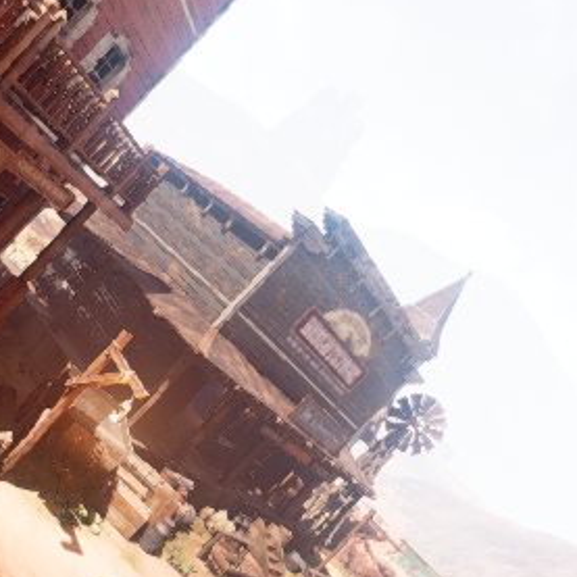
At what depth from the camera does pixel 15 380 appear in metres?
15.7

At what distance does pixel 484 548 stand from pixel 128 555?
252ft

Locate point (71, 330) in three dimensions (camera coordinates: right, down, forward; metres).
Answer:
(-6.99, 1.39, 20.60)

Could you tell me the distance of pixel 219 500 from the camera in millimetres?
19065

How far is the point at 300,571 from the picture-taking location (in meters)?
22.5

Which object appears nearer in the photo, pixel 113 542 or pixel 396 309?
pixel 113 542

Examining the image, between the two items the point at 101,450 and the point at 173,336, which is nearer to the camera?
the point at 101,450

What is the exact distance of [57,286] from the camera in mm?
22159

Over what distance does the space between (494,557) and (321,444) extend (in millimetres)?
66717

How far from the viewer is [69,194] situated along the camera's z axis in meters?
9.97

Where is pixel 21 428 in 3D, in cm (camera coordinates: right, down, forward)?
(-532, 279, 1253)

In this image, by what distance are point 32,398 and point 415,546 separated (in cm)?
7130

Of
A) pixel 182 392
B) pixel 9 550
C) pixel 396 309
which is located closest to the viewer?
pixel 9 550

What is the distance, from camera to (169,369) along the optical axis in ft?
59.2

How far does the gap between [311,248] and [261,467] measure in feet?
28.3

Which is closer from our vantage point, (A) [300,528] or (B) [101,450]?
(B) [101,450]

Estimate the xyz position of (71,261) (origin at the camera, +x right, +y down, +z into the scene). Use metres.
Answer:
(-7.58, -0.86, 22.50)

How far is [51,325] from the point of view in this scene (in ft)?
60.3

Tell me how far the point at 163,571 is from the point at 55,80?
9807 mm

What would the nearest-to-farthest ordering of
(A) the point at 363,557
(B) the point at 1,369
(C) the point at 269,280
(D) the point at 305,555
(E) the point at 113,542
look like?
(E) the point at 113,542, (B) the point at 1,369, (C) the point at 269,280, (D) the point at 305,555, (A) the point at 363,557

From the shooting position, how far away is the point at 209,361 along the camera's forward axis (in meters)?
15.3

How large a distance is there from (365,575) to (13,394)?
21.4 meters

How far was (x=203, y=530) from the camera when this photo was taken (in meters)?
17.4
